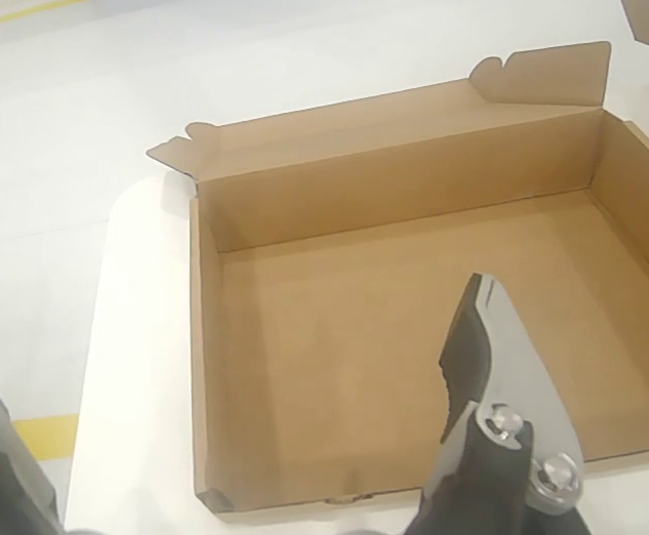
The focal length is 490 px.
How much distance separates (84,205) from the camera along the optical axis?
1505mm

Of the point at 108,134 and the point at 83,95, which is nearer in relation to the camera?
the point at 108,134

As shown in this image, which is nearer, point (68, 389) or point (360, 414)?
point (360, 414)

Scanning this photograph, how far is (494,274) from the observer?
1.254ft

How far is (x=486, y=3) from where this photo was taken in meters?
2.020

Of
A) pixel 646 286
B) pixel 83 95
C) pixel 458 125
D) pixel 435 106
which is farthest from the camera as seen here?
pixel 83 95

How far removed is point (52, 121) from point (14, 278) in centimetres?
80.1

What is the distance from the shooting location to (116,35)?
2.185 metres

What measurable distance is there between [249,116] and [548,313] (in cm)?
151.0

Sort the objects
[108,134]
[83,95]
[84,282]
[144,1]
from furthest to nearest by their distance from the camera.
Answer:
1. [144,1]
2. [83,95]
3. [108,134]
4. [84,282]

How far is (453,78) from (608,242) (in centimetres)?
150.5

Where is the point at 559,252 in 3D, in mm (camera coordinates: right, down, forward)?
(169, -11, 390)

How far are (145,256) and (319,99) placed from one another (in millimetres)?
1436

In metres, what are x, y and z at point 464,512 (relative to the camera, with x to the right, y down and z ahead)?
(0.019, 0.034, 0.073)

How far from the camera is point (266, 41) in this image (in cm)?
200.4

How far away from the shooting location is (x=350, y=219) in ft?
1.336

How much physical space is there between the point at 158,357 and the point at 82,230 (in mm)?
1273

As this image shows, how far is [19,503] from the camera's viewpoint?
65 mm

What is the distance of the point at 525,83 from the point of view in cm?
48.9

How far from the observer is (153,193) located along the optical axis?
458mm

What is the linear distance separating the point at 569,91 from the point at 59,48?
97.07 inches

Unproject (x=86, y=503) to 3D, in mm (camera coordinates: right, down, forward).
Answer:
(-148, 151, 288)
